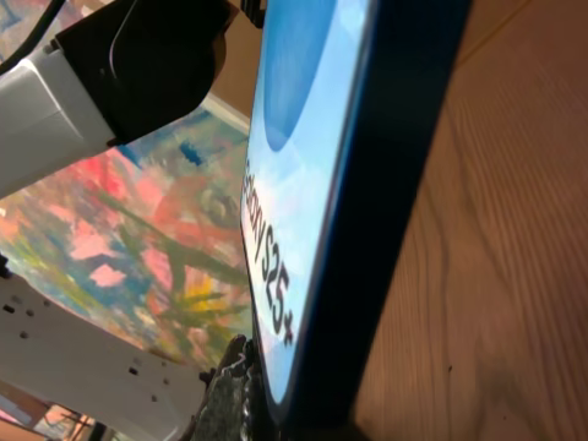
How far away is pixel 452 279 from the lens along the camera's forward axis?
417mm

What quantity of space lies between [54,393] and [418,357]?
1.050 ft

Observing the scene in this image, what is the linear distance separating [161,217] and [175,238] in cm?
7.7

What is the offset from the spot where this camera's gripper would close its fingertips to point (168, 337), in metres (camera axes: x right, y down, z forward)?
(-0.459, 0.401, 1.346)

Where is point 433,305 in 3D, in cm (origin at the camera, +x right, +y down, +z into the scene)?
(14.0, 8.7, 42.0)

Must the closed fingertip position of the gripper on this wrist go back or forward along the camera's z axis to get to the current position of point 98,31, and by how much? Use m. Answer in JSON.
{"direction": "forward", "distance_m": 0.072}

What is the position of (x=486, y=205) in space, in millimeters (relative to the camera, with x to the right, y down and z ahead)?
(199, -16, 433)

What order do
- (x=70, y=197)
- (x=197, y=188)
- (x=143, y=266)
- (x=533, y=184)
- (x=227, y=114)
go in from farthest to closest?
(x=143, y=266)
(x=70, y=197)
(x=197, y=188)
(x=227, y=114)
(x=533, y=184)

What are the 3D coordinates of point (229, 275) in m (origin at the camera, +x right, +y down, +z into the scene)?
(-0.189, 0.158, 1.143)

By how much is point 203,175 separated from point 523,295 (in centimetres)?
71.6

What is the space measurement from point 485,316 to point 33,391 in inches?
14.45

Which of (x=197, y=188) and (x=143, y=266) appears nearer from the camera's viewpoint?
(x=197, y=188)

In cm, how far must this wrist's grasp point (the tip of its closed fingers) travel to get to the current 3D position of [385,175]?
7.2

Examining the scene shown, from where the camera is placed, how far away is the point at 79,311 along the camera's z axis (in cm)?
143.1

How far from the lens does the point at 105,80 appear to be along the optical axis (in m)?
0.17

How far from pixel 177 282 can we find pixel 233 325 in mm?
246

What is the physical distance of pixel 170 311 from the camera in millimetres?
1327

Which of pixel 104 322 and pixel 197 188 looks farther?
pixel 104 322

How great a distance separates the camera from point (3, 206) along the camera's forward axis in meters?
1.10

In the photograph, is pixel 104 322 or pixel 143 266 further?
pixel 104 322

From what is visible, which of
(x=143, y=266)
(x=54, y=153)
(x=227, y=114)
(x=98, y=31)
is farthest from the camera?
(x=143, y=266)

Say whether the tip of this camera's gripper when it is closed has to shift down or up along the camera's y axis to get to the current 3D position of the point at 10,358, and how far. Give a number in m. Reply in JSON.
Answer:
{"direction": "down", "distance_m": 0.063}

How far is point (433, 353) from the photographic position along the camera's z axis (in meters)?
0.39

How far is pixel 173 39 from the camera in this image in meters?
0.17

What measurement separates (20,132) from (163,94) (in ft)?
0.24

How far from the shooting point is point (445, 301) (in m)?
0.41

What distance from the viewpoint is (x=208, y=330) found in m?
1.36
